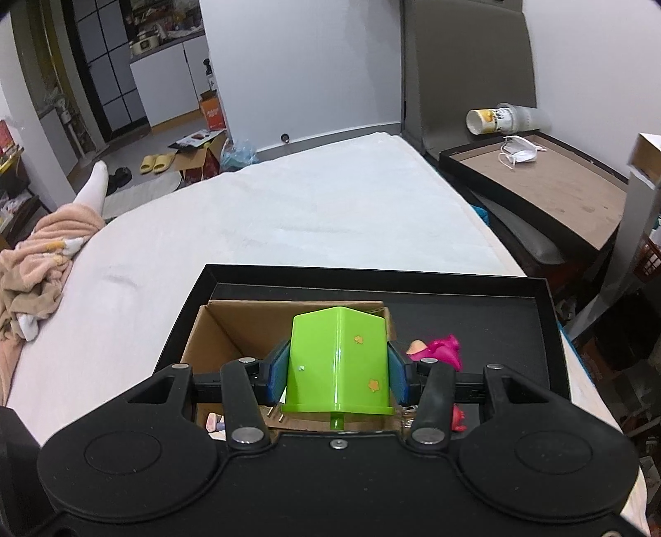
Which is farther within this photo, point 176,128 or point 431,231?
point 176,128

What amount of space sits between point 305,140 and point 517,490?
5.277ft

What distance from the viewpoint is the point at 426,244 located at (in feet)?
1.29

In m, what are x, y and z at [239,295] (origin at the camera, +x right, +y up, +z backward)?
(-0.122, -0.029, -0.365)

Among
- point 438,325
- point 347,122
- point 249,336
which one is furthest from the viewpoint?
point 347,122

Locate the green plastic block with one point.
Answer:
(339, 364)

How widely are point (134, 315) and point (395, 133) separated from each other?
1.56 metres

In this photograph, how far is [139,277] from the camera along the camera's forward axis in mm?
413

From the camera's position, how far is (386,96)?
1402 mm

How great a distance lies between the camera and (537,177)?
525 millimetres

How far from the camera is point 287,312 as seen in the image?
23.6 centimetres

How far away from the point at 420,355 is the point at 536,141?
738mm

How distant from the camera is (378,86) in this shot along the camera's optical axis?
1.35m

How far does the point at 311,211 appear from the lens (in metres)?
0.46

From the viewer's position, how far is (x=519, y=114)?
1.948 feet

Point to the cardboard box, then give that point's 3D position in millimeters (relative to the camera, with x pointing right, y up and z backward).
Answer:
(219, 326), at (-106, -49, -257)

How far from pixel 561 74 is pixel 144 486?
38.02 inches

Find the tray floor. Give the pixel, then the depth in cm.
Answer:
(496, 331), 29.5 cm

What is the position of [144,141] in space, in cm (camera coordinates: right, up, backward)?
(-163.4, 110.0, -205.1)

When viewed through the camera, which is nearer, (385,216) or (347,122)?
(385,216)
